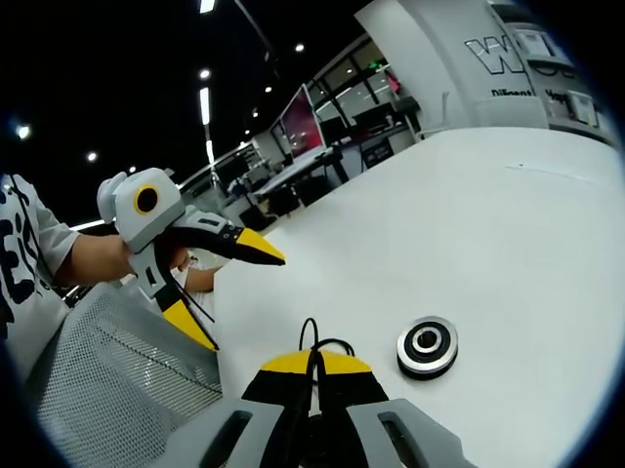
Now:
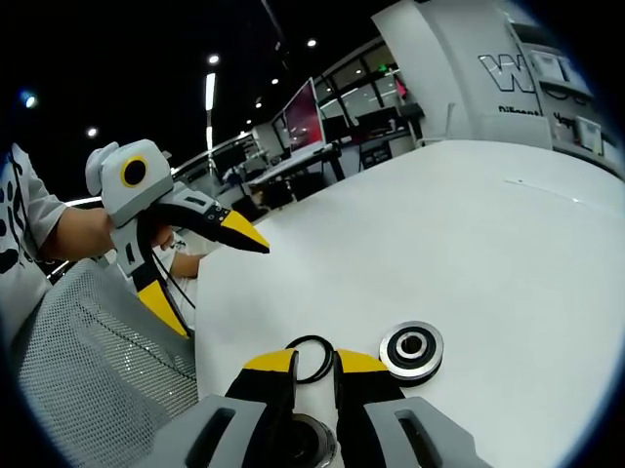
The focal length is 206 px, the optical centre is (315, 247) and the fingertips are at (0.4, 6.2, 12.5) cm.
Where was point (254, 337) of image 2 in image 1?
[274, 342]
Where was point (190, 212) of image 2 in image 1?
[205, 232]
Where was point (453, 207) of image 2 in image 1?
[457, 199]
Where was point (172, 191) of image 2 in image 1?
[184, 214]
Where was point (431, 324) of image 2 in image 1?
[445, 318]
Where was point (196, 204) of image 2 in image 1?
[210, 225]
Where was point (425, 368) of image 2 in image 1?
[440, 361]
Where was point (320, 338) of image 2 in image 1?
[339, 340]
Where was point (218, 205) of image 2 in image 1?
[231, 224]
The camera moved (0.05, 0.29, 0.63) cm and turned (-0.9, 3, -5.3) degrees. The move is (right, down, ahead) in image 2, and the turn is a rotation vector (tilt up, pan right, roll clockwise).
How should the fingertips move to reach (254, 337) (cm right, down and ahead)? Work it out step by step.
Match in image 1: (274, 342)
Lens distortion: small
With the camera's turn undone = (274, 342) rotated by (0.9, -3, 5.3) degrees = (254, 335)
Shift in y = 335 - 337 = -2 px, too small to triangulate
Estimated depth: about 18.5 cm
Right of the camera: about -6.0 cm
Down from the camera: about 9.0 cm
Offset = (right, down, depth) - fingertips = (-6.0, 9.0, 18.5) - (0.4, 6.2, 12.5) = (-6.4, 2.8, 6.0) cm
Between the fingers? no
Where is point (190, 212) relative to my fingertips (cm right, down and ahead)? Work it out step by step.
Match in image 1: (205, 232)
Lens distortion: too large to triangulate
Estimated depth: about 16.4 cm
Right of the camera: about -11.5 cm
Down from the camera: about -3.3 cm
Offset = (right, down, depth) - fingertips = (-11.5, -3.3, 16.4) - (0.4, 6.2, 12.5) = (-11.9, -9.5, 3.9) cm
Between the fingers? no
